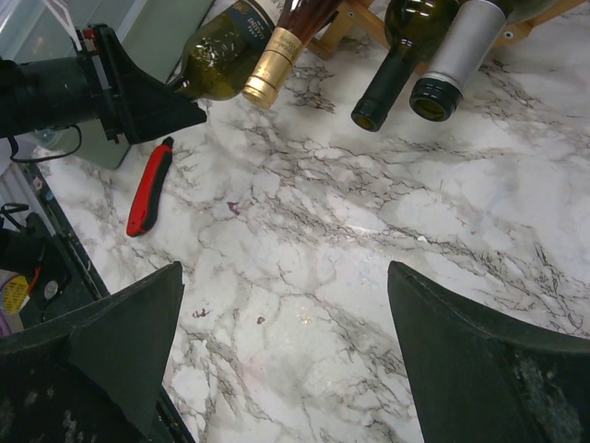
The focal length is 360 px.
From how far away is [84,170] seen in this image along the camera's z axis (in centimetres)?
63.3

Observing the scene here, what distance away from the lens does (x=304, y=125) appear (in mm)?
450

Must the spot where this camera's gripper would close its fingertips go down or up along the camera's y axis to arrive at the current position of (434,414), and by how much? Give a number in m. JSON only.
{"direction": "down", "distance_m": 0.033}

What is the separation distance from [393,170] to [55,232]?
1.863 feet

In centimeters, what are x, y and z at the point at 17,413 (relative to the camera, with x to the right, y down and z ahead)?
(-5.0, 3.3, 6.3)

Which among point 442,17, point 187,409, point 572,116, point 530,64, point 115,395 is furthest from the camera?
point 187,409

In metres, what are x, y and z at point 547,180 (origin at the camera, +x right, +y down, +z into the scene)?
(0.220, -0.038, 0.315)

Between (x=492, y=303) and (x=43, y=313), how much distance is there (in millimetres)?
610

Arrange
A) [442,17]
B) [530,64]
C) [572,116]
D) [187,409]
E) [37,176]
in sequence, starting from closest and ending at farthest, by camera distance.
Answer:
[442,17]
[572,116]
[530,64]
[187,409]
[37,176]

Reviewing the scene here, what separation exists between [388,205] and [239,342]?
0.22 metres

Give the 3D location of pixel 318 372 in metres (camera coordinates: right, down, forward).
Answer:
(0.020, 0.142, 0.346)

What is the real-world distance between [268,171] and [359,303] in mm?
200

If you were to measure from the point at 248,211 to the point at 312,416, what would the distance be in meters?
0.24

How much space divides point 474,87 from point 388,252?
0.20m

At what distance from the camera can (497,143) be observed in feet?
1.13

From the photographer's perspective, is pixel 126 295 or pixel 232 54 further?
pixel 232 54

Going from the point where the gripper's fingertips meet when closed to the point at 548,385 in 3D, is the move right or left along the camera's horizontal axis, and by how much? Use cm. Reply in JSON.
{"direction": "right", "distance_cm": 4.3}

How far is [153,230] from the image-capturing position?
1.664 ft

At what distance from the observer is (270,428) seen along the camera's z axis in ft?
1.14

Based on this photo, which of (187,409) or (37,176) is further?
(37,176)

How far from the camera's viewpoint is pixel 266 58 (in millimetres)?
302

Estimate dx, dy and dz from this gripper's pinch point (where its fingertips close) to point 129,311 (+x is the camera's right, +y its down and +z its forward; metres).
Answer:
(-0.042, 0.006, -0.046)

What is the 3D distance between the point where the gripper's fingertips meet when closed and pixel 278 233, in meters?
0.27

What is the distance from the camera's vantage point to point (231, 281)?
16.65 inches

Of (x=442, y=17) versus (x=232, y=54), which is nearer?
(x=442, y=17)

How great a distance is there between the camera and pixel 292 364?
1.179 ft

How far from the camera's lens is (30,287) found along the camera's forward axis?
0.57m
